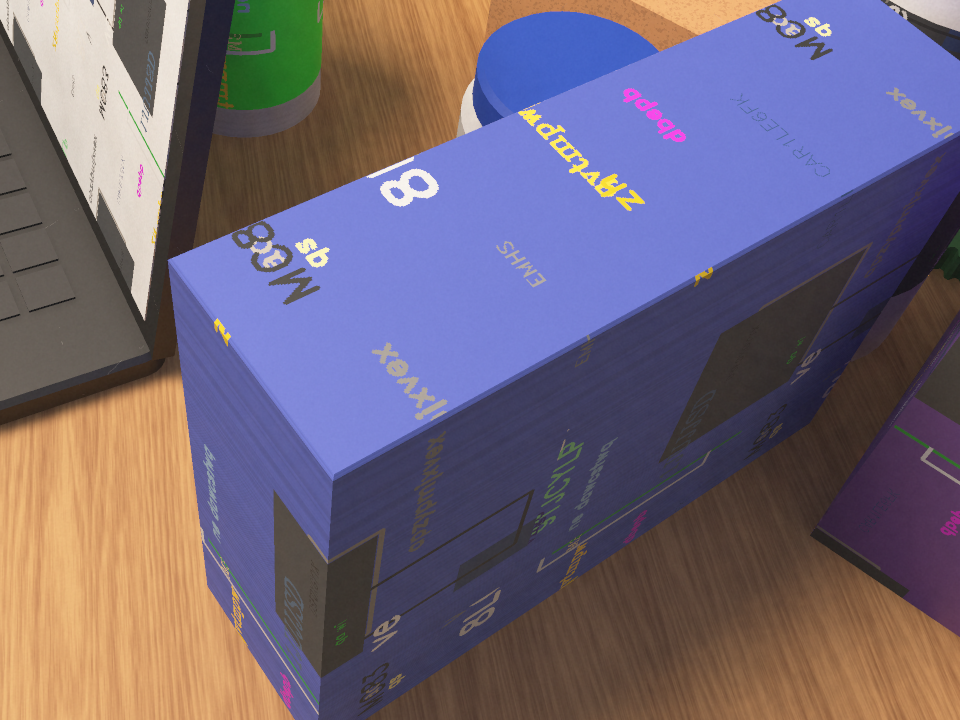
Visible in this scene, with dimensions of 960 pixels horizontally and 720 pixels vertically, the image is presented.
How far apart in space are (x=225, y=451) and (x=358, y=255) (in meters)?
0.060

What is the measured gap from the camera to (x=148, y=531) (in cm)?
37.6

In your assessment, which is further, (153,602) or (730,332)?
(153,602)

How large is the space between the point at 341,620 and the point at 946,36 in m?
0.230

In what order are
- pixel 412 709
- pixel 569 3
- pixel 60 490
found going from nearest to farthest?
pixel 412 709
pixel 60 490
pixel 569 3

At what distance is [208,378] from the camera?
0.849ft

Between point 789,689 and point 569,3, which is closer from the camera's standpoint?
point 789,689

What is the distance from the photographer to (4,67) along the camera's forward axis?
0.475 meters

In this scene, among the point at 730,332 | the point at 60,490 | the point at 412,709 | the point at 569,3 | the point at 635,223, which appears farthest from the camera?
the point at 569,3

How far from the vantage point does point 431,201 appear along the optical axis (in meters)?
0.263

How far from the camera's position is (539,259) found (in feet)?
0.843

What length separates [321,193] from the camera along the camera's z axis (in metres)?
0.473

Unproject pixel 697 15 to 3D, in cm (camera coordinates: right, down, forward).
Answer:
(8.7, -13.8, 47.2)

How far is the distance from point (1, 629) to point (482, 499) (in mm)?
169

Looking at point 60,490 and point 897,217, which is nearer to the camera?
point 897,217

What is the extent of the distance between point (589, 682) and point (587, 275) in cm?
16.2

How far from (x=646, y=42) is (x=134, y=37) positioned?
0.158m

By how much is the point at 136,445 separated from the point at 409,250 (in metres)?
0.180

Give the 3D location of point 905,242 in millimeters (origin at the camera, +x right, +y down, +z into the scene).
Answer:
(123, -34, 342)

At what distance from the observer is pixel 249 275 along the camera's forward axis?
24.4cm

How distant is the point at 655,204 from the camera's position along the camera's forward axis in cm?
27.2

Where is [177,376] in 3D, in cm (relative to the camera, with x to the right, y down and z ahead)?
(-10.6, 0.6, 41.3)

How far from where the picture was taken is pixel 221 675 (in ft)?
1.155
